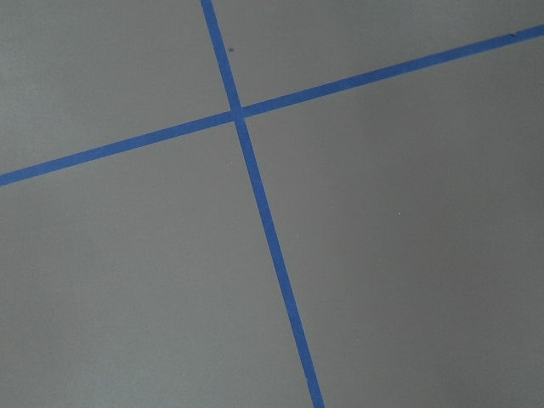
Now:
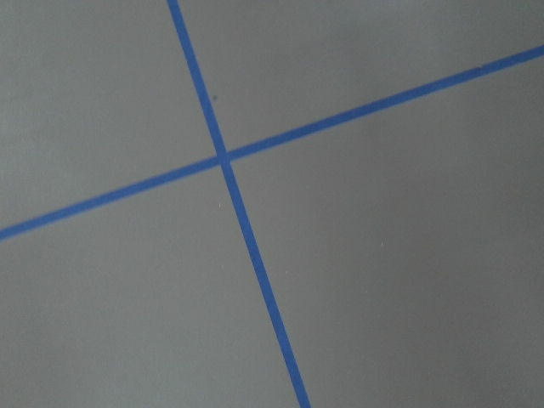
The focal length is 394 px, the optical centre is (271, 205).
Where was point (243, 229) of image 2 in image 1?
[254, 191]
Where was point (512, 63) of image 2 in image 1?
out of view
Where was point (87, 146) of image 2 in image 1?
[93, 93]
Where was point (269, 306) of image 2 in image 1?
[276, 271]
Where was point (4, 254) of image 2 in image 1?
[1, 203]
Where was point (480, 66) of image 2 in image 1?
[514, 32]
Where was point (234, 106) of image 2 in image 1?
[251, 59]
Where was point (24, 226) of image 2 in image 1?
[23, 174]
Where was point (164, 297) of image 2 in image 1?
[168, 257]
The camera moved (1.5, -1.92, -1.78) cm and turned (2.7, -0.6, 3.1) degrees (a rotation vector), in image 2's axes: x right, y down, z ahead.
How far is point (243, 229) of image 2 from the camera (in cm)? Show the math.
In image 1: (254, 191)
Lens distortion: small
Corrected for the turn = (254, 191) rotated by (-2.7, 0.6, -3.1) degrees = (258, 210)
Parallax in y = 210 - 229 = -19 px
Pixels from centre = 210 - 205 = 5 px
Depth = (focal length × move down - pixels from centre × move ahead) / parallax = (394 × (-1.92) - 5 × (-1.78)) / (-19) = (-756.48 - (-8.9)) / (-19) = -747.58 / (-19) = 39.3 cm
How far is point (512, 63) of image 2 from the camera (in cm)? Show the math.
In image 1: out of view, so can't triangulate
Depth by eye ≈ 39.3 cm
